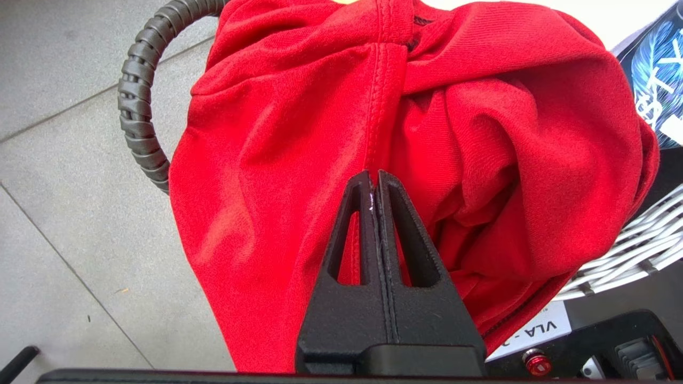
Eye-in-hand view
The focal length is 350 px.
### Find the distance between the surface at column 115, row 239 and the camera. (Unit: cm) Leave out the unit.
62.6

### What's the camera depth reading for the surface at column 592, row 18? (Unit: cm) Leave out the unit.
17.9

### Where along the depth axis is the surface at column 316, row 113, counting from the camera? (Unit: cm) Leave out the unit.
14.7

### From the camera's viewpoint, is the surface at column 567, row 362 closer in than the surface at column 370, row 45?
no

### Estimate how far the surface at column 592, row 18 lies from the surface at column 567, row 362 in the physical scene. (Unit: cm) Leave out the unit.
38.4

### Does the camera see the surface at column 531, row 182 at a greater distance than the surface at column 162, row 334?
no

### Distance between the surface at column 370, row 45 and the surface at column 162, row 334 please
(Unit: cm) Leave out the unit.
76.5

